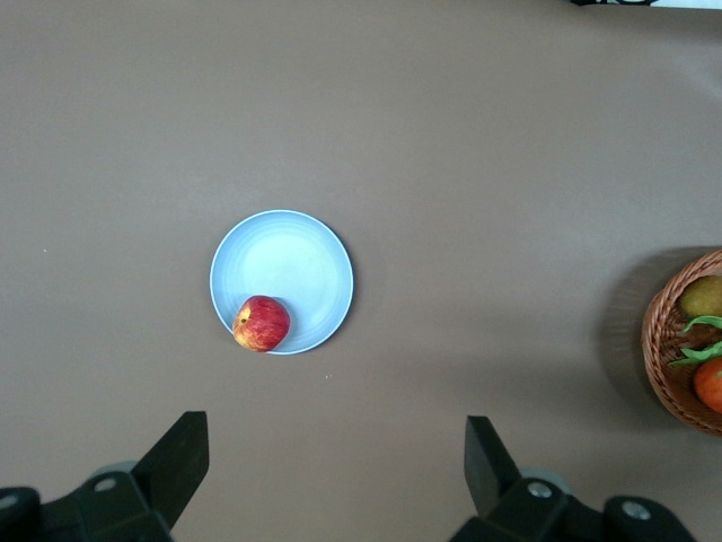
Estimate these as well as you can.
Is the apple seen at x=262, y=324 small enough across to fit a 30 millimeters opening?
nope
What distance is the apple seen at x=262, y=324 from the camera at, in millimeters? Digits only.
567
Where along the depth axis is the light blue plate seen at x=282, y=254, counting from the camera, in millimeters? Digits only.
615
